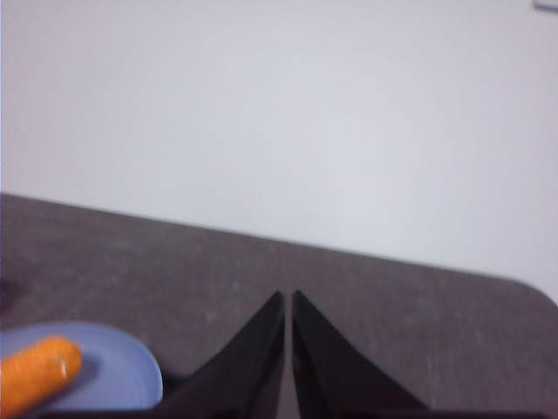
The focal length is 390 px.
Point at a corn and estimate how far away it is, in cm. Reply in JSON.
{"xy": [35, 374], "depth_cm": 32.8}
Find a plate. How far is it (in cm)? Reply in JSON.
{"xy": [123, 376], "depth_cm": 38.7}
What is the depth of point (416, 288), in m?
0.683
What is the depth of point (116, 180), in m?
0.771
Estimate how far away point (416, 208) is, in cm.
74.5
